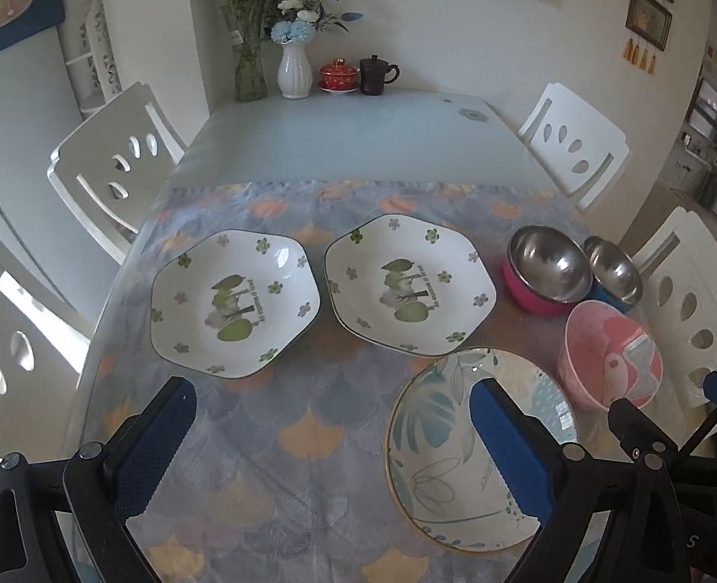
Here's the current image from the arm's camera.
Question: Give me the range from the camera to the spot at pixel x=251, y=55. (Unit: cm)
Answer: ~67.5 centimetres

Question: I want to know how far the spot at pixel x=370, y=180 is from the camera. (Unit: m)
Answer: ~0.532 metres

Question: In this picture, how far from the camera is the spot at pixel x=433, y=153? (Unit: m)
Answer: ~0.612 metres

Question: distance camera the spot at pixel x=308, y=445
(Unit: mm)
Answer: ~276 millimetres

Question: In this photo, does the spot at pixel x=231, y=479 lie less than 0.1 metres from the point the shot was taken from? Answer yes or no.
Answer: no

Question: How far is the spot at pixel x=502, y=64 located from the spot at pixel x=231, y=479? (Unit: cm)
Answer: ~117.4 centimetres

